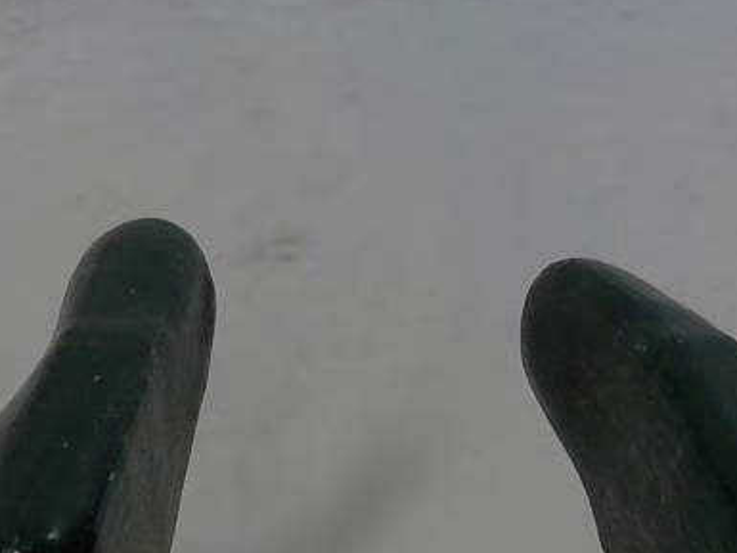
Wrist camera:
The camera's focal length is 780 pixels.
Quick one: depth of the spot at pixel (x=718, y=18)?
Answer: Roughly 35.1 cm from the viewpoint.
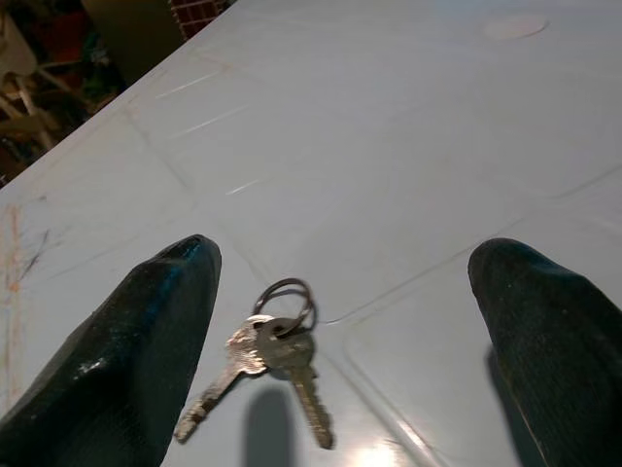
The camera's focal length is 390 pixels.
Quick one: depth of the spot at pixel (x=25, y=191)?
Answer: Roughly 32.4 cm from the viewpoint.
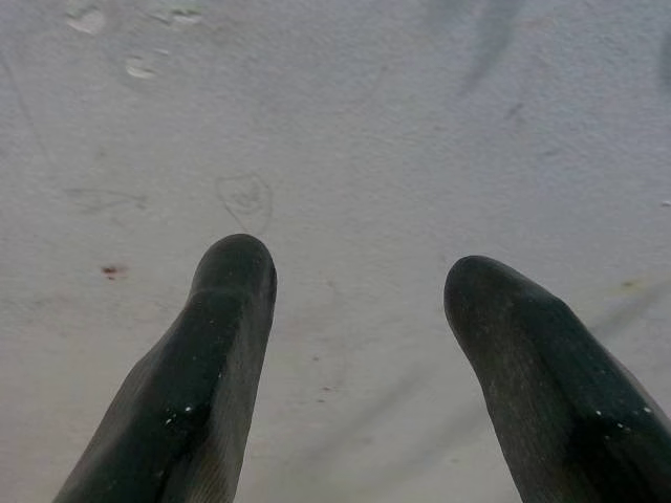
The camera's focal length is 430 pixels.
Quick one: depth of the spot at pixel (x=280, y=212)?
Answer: Roughly 26.4 cm from the viewpoint.
